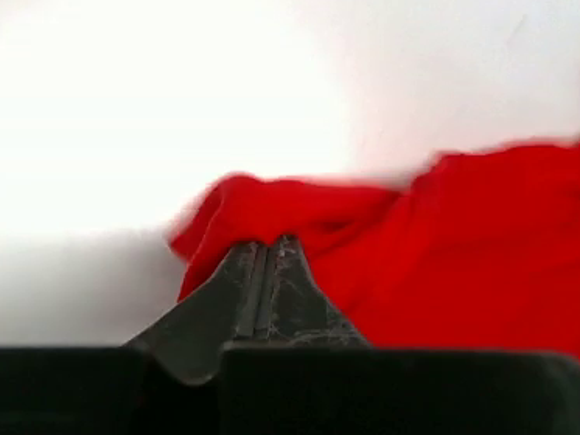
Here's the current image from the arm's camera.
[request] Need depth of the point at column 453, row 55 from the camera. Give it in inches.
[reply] Around 15.6 inches
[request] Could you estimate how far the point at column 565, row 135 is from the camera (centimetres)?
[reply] Around 42.0 centimetres
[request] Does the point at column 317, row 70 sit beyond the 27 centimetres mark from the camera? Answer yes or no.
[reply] Yes
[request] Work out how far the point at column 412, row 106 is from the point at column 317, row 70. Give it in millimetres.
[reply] Around 67 millimetres
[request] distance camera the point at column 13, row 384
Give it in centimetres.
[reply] Around 3.4 centimetres
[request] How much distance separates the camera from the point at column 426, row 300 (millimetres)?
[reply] Around 352 millimetres
